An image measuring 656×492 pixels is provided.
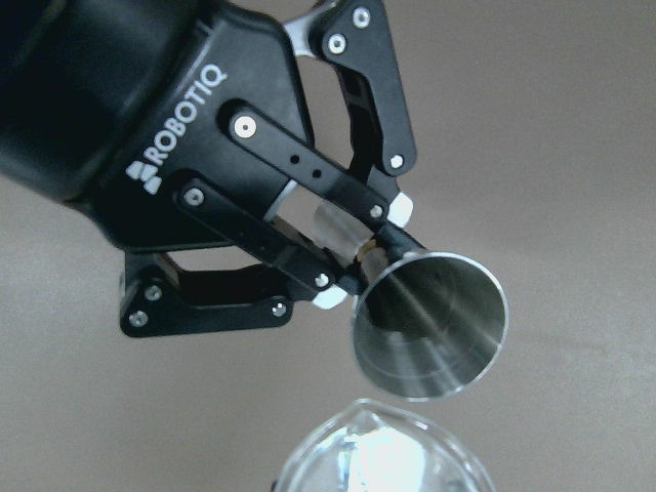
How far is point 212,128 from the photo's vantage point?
0.13 metres

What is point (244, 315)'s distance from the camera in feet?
0.53

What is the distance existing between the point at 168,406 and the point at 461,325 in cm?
26.8

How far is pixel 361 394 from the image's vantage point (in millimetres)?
337

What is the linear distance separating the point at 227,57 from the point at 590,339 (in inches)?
12.06

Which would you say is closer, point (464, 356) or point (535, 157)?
point (464, 356)

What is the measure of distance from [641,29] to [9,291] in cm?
44.6

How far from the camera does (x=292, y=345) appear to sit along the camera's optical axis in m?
0.33

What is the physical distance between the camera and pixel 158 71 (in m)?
0.11

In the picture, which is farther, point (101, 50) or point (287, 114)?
point (287, 114)

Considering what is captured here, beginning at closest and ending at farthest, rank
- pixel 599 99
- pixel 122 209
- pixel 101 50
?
pixel 101 50 < pixel 122 209 < pixel 599 99

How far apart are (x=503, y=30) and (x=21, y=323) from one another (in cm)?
37.8

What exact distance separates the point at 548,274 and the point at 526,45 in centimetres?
14.6

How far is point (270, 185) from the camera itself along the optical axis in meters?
0.14

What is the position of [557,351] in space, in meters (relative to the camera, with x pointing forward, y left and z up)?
(0.325, -0.156, -0.073)

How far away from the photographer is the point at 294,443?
347mm

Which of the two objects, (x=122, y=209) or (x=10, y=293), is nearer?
(x=122, y=209)

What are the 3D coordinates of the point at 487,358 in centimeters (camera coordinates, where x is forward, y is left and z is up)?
(14.0, -4.7, -3.4)

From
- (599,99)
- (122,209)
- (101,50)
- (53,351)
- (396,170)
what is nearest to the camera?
(101,50)

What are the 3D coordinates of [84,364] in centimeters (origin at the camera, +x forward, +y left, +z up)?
(34.1, 17.6, -8.6)

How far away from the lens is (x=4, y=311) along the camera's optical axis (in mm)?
335

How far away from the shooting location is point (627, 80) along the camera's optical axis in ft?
0.95

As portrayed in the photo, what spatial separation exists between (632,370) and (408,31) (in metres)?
0.27
